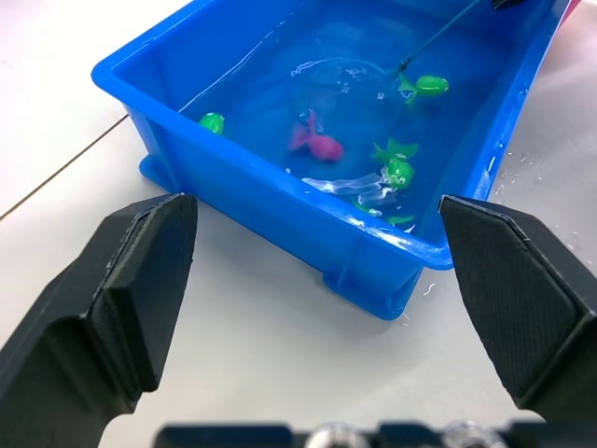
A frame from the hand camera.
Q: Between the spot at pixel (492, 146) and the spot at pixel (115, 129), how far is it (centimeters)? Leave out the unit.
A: 25.9
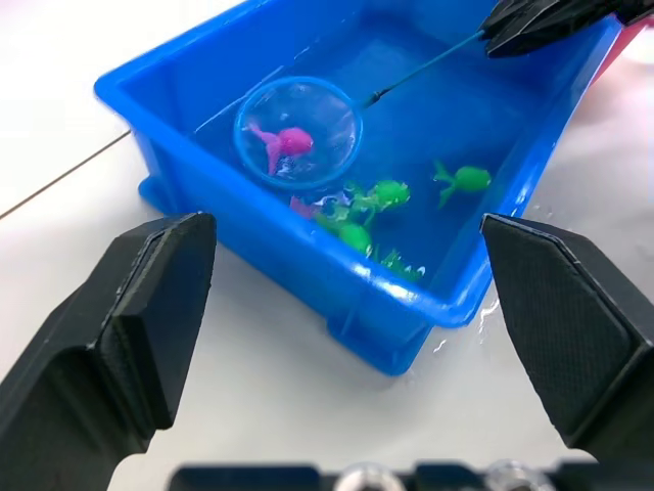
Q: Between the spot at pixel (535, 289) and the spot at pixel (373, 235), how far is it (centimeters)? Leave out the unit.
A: 16.0
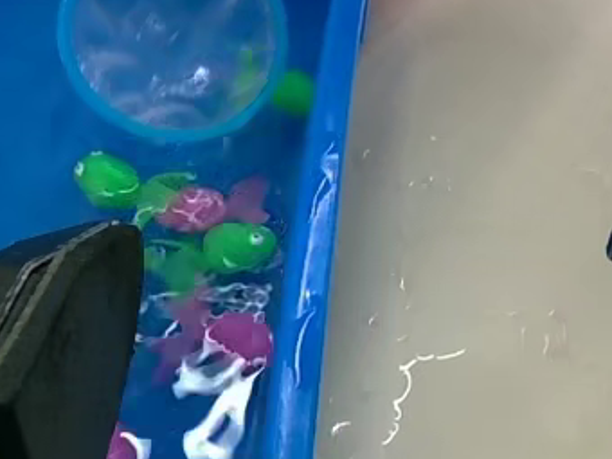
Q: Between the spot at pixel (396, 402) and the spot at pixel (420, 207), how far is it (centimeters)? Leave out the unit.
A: 8.6
